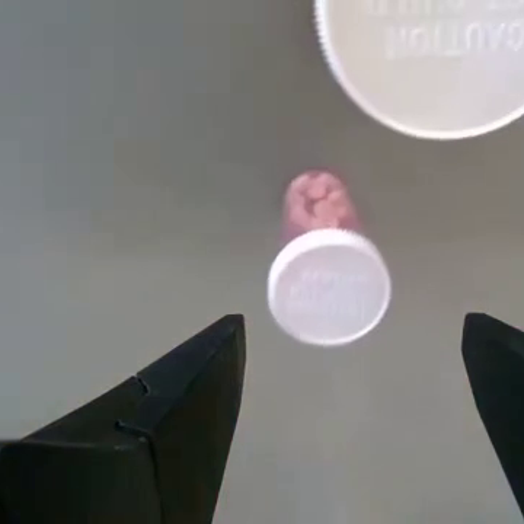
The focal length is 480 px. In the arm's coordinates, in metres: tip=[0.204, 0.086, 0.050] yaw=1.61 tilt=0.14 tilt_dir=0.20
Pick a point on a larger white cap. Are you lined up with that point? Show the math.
Larger white cap: at (454, 51)
Going straight down, the gripper lands at: (367, 343)
Gap right in the picture ≈ 0.011 m
Gap up in the picture ≈ 0.063 m
Picture right, in the arm's axes = (cos(yaw), sin(yaw)) = (cos(1.61), sin(1.61)) = (-0.039, 0.999)
Picture up, in the arm's axes = (-sin(yaw), cos(yaw)) = (-0.999, -0.039)
Move = gap right × picture right + gap up × picture up = 0.011 × (-0.039, 0.999) + 0.063 × (-0.999, -0.039) = (-0.063, 0.009) m
Target = tip + move = (0.204, 0.086) + (-0.063, 0.009) = (0.141, 0.095) m
Length of the move = √((-0.063)² + 0.009²) = 0.064 m
Lined up (within 0.02 m)? 0.064 ≥ 0.02, so no
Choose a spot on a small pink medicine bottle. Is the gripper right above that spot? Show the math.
Small pink medicine bottle: at (326, 281)
Going straight down, the gripper lands at: (367, 343)
Gap right in the picture ≈ -0.009 m
Gap up in the picture ≈ 0.016 m
Picture right, in the arm's axes = (cos(yaw), sin(yaw)) = (cos(1.61), sin(1.61)) = (-0.039, 0.999)
Picture up, in the arm's axes = (-sin(yaw), cos(yaw)) = (-0.999, -0.039)
Move = gap right × picture right + gap up × picture up = -0.009 × (-0.039, 0.999) + 0.016 × (-0.999, -0.039) = (-0.016, -0.010) m
Target = tip + move = (0.204, 0.086) + (-0.016, -0.010) = (0.188, 0.076) m
Length of the move = √((-0.016)² + (-0.010)²) = 0.019 m
Lined up (within 0.02 m)? 0.019 < 0.02, so yes
